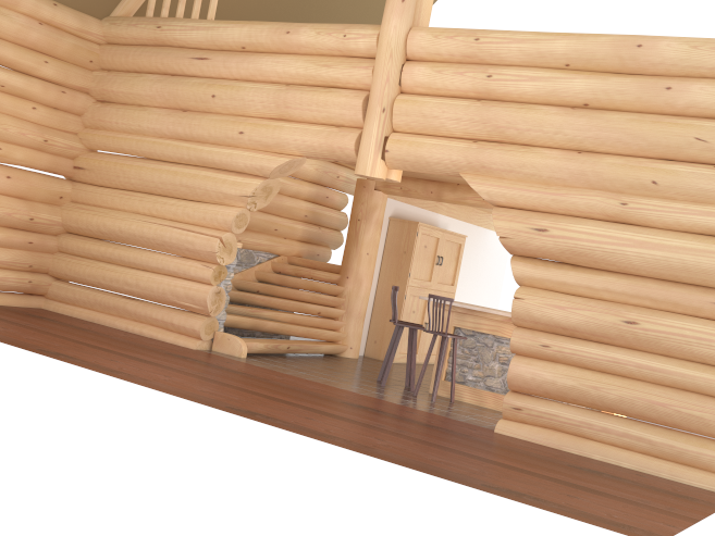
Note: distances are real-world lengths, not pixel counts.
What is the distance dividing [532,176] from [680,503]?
3.99 metres

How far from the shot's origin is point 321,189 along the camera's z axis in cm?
1676

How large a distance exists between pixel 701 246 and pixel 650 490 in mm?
2545

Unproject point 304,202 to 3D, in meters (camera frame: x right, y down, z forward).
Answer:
(-0.90, -1.11, 16.44)

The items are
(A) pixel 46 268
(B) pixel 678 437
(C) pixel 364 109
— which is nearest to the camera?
(B) pixel 678 437

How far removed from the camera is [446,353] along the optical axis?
12.8 m

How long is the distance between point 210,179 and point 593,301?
5.68 m

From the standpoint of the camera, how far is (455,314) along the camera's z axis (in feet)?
42.0

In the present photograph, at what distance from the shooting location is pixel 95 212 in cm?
1422

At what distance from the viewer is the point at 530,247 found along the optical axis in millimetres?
10508

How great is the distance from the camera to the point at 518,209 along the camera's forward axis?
1085cm

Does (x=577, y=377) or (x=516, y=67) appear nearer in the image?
(x=577, y=377)

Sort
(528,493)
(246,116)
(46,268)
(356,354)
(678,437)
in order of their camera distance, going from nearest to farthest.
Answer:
1. (528,493)
2. (678,437)
3. (246,116)
4. (46,268)
5. (356,354)

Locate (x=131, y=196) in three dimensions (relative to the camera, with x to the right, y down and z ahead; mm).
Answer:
(-3256, -1034, 14068)

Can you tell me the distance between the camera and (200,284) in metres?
13.1

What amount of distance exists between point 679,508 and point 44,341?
706 cm

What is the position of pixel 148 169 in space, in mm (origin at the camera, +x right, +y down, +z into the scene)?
(-2956, -1402, 13829)

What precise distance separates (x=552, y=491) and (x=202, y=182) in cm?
728

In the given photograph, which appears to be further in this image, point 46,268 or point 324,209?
point 324,209

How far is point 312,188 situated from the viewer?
1652 cm

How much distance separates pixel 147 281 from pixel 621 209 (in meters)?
6.72

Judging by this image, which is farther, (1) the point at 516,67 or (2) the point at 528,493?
(1) the point at 516,67

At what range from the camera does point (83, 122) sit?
1462 centimetres
